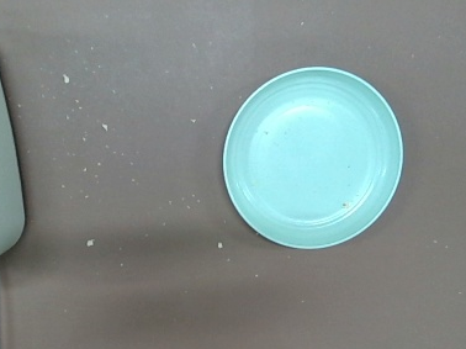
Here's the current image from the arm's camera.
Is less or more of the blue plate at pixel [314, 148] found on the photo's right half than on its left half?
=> more
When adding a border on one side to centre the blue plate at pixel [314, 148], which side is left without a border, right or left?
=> left
